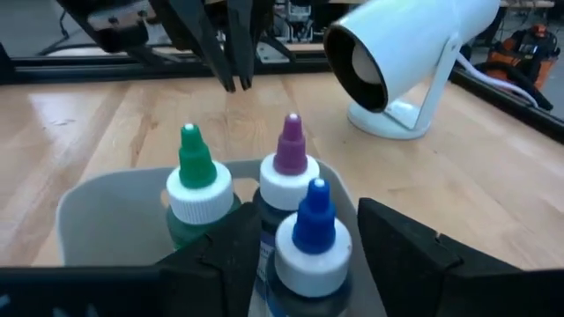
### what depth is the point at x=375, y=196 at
about 25.8 centimetres

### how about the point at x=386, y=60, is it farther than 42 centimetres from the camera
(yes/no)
no

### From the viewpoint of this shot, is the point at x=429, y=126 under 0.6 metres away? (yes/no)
yes

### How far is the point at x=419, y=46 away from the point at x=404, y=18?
about 2.9 centimetres

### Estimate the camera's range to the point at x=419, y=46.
about 26.6 centimetres

